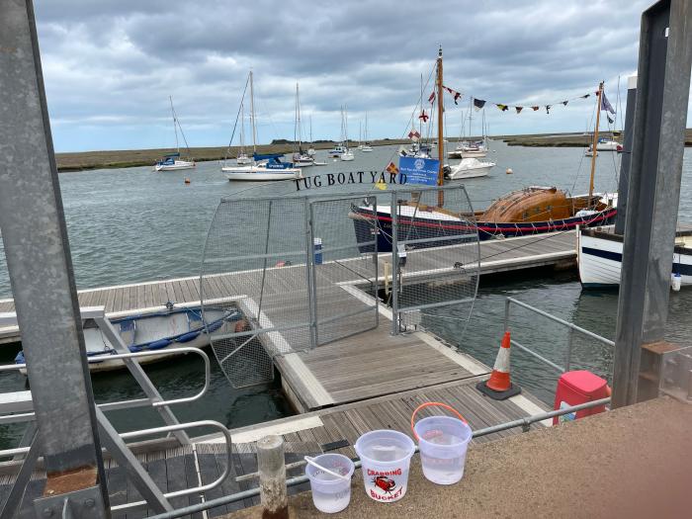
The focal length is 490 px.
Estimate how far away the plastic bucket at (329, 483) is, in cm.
284.8
